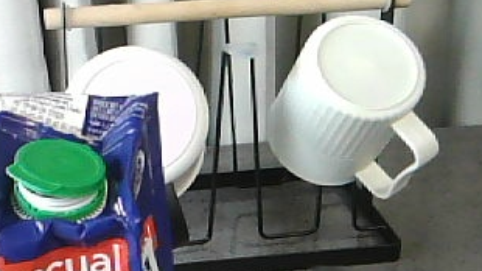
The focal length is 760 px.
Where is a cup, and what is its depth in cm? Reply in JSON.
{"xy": [353, 87], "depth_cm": 44.9}
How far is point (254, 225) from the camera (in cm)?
56.9
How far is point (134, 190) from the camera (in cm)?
25.0
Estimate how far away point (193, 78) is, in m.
0.438
